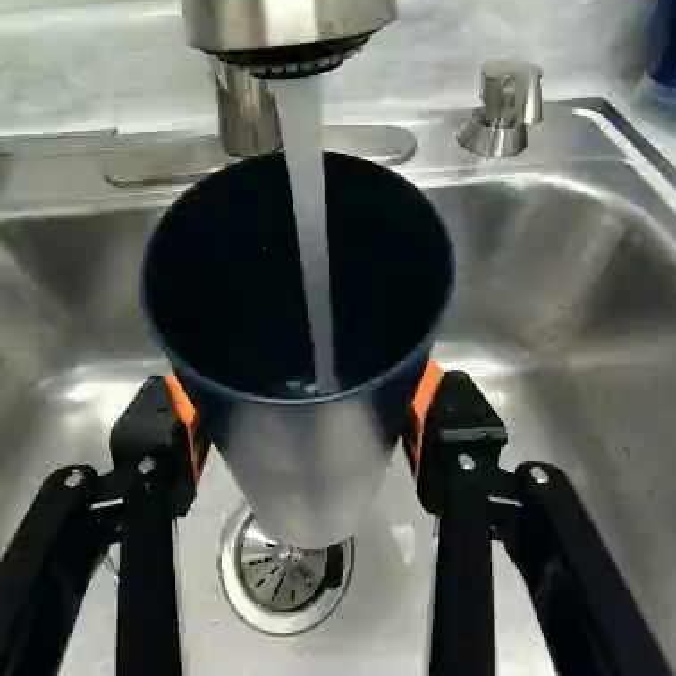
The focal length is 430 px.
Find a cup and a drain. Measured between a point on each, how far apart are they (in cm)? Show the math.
Cup: at (236, 224), depth ~ 14.3 cm
Drain: at (279, 587), depth ~ 35.2 cm
Gap in the image plane ~ 27.1 cm
Depth gap = 35.2 - 14.3 = 20.9 cm
Straight-line distance = sqrt(gap in the image plane**2 + depth gap**2) = sqrt(27.1**2 + 20.9**2) = 34.2 cm
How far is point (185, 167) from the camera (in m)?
0.352
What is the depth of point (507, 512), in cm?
11.5
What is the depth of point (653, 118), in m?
0.354
